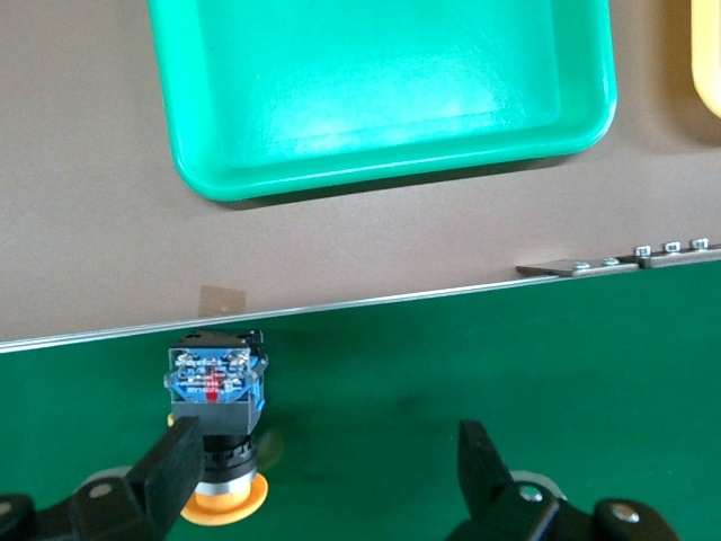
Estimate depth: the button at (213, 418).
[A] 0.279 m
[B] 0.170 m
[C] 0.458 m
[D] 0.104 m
[B]
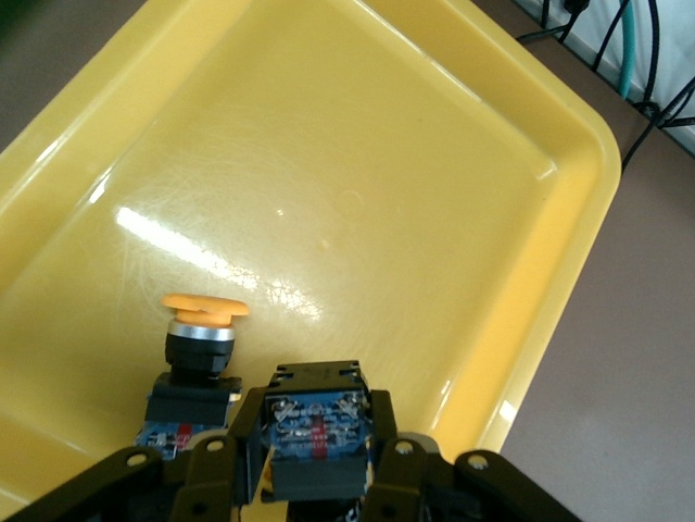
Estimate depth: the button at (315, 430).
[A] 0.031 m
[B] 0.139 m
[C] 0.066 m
[B]
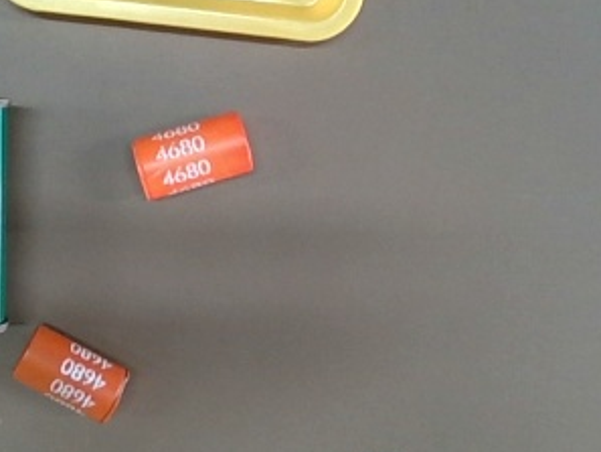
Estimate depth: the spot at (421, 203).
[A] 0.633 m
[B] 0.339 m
[A]
